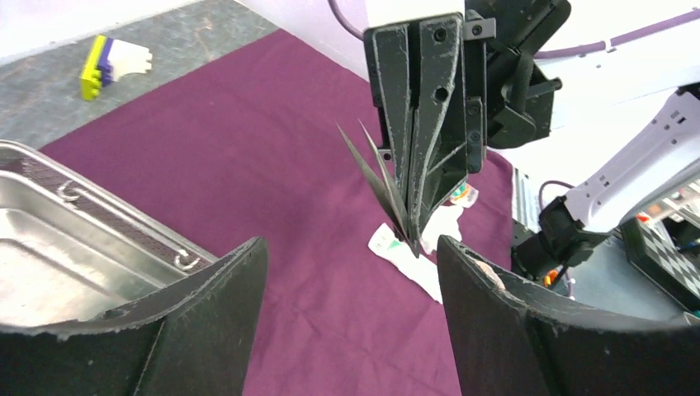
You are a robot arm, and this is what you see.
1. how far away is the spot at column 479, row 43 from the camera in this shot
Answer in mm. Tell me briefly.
Close to 215 millimetres.
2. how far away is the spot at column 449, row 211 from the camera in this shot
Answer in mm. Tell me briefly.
Close to 597 millimetres.
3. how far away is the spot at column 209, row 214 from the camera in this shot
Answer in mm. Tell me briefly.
Close to 408 millimetres.
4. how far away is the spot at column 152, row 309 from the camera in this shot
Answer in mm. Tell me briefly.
Close to 76 millimetres.
